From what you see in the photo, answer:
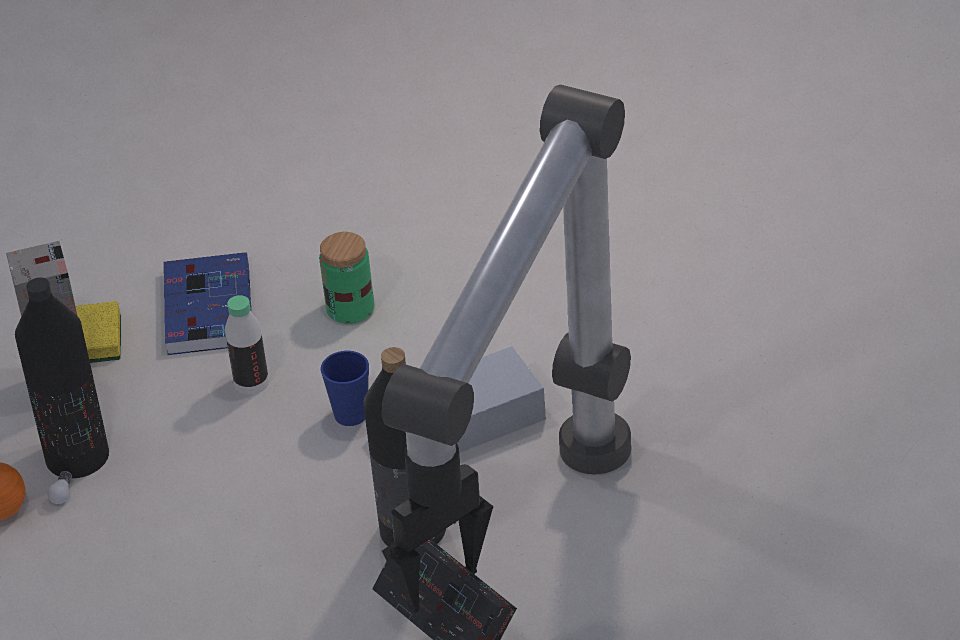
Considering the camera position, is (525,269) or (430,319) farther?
(430,319)

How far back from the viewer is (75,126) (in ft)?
13.742

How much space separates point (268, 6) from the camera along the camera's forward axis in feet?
14.439

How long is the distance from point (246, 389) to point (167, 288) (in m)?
0.244

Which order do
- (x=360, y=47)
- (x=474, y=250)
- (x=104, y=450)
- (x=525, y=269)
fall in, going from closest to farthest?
1. (x=525, y=269)
2. (x=104, y=450)
3. (x=474, y=250)
4. (x=360, y=47)

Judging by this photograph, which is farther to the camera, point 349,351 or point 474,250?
point 474,250

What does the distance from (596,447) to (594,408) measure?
0.071 meters

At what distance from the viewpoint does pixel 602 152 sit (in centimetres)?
318.5

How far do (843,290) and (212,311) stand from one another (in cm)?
90.4

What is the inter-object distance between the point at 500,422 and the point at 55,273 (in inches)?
24.89

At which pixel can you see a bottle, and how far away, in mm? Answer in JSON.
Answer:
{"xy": [60, 384], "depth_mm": 3484}

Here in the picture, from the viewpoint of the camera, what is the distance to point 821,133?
13.308ft

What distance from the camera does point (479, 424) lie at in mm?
3573

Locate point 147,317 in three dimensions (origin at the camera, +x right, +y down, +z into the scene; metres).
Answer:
(-0.481, -0.004, 3.837)

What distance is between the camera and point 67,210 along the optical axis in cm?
403.2

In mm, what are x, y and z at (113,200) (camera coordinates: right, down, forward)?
(-559, -182, 4043)

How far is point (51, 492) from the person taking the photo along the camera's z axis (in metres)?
3.547

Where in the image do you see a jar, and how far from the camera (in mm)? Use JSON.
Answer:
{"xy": [346, 277], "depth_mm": 3733}

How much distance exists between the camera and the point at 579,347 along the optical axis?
11.216ft
